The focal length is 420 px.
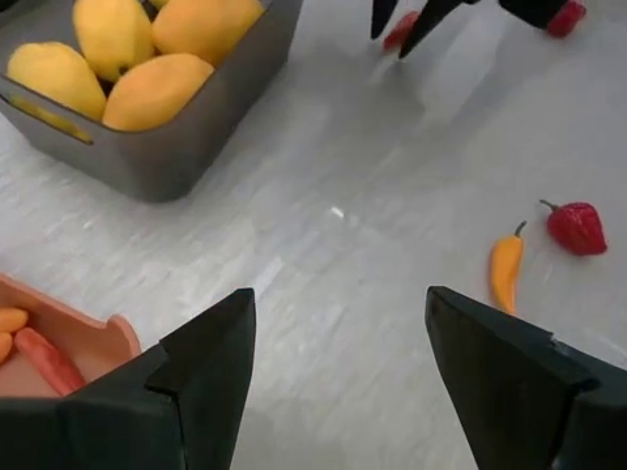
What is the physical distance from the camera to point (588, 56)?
0.390 m

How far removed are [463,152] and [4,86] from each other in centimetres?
28.6

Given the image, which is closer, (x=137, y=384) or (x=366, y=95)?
(x=137, y=384)

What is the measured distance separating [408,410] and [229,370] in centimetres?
17.9

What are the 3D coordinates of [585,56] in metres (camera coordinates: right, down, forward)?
(0.246, -0.161, 0.389)

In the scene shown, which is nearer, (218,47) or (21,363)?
(21,363)

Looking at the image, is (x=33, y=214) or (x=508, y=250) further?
(x=508, y=250)

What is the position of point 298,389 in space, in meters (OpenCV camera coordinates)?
(-0.008, 0.084, 0.227)

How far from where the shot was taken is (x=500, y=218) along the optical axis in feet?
0.972

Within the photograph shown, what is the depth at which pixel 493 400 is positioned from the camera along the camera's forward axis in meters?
0.076

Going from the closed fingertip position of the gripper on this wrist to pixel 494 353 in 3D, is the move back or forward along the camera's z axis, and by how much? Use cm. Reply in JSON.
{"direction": "back", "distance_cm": 3.4}

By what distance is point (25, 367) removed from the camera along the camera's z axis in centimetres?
20.6

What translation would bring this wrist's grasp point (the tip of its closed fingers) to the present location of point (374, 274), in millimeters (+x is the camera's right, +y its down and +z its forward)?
(31, 4, 154)

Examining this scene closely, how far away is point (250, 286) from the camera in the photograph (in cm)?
24.8

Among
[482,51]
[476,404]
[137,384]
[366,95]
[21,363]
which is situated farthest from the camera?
[482,51]

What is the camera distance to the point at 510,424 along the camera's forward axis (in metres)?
0.071

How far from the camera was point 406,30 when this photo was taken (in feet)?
1.168

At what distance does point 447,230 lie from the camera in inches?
11.26

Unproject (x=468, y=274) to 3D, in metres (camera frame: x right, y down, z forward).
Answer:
(0.099, 0.026, 0.273)

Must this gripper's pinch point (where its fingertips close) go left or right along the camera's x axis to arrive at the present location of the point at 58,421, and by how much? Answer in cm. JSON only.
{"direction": "left", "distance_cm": 2.8}

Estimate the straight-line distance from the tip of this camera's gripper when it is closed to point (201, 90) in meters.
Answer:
0.146

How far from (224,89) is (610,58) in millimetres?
369

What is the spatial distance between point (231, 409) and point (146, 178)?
0.180 meters

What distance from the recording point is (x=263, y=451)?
0.212 metres

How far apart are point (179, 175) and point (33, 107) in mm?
80

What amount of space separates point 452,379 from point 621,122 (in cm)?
37.1

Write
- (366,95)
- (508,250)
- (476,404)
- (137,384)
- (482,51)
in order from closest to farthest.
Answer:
(137,384) < (476,404) < (508,250) < (366,95) < (482,51)
